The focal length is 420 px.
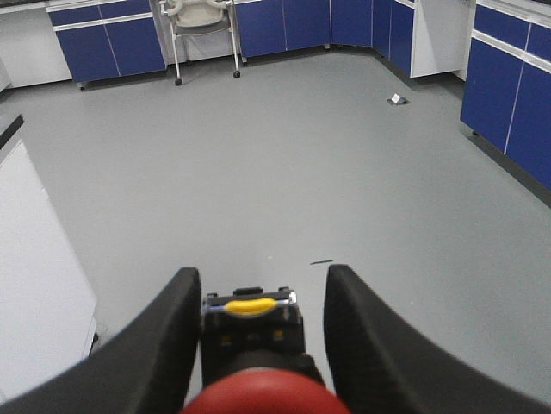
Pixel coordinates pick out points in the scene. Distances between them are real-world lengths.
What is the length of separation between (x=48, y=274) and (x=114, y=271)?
0.557 metres

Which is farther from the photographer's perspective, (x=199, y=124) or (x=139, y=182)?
(x=199, y=124)

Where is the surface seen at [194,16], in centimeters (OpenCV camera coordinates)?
(-54.7, -133.2, 332.1)

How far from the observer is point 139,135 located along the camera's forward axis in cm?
278.1

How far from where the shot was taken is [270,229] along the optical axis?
1798 mm

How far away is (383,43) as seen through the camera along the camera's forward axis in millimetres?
3225

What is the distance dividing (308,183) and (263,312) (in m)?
1.972

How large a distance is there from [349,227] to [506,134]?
2.707 feet

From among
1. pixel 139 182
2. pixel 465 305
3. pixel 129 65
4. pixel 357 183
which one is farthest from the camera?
pixel 129 65

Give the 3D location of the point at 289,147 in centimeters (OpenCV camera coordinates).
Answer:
(14.1, -22.9, 239.4)

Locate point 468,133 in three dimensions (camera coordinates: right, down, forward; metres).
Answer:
(1.086, -0.294, 2.279)

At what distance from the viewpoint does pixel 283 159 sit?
2286 millimetres

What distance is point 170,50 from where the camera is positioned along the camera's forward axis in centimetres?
374.6

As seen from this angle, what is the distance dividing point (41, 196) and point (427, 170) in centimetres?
162.7

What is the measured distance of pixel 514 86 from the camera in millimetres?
1767

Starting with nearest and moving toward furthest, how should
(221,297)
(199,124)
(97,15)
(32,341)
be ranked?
(221,297) < (32,341) < (199,124) < (97,15)

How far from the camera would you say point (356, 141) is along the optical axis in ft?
7.732

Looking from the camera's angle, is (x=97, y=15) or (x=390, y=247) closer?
(x=390, y=247)

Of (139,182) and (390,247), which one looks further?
(139,182)

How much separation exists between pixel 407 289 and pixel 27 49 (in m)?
3.740

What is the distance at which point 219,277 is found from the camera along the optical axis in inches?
62.84

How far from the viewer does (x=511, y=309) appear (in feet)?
4.339

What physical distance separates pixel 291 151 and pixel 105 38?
2096 millimetres
